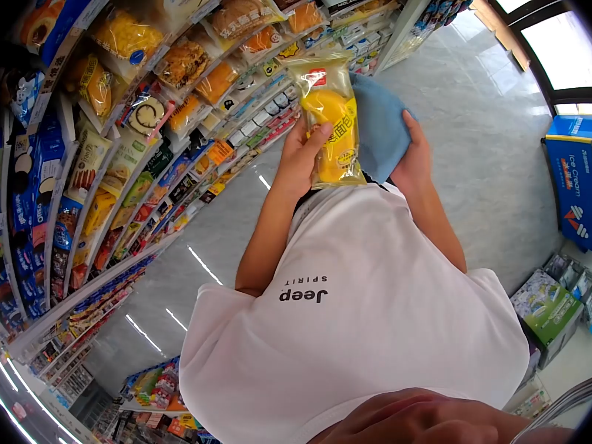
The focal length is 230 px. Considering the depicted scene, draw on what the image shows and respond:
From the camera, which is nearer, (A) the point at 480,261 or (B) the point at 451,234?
(B) the point at 451,234

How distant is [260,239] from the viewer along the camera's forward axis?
386mm

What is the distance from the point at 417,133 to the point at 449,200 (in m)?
1.42

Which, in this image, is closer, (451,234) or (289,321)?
(289,321)

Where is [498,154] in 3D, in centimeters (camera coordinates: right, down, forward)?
(151.0, -51.1, 113.2)

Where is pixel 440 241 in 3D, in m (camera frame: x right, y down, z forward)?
(0.264, 0.035, 0.352)

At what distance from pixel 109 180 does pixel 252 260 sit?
488 millimetres

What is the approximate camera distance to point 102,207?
0.50m

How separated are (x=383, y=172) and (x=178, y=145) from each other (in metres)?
0.61

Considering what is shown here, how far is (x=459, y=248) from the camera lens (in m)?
0.36

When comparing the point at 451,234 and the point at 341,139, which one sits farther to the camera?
the point at 451,234

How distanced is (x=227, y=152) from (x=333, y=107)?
0.77m

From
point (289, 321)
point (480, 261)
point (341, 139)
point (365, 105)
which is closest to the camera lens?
point (289, 321)

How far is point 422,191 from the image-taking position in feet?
1.09

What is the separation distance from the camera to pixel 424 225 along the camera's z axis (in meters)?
0.35

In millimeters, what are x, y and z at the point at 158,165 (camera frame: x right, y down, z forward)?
(-459, -188, 641)

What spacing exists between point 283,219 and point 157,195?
732 mm

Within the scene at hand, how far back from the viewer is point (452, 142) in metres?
1.19

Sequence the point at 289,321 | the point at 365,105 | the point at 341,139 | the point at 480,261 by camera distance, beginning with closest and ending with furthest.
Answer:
the point at 289,321
the point at 341,139
the point at 365,105
the point at 480,261

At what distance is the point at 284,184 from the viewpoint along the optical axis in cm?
33.1

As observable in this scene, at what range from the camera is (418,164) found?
0.31m

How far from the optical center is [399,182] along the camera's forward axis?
0.35m

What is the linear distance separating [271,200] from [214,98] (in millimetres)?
366
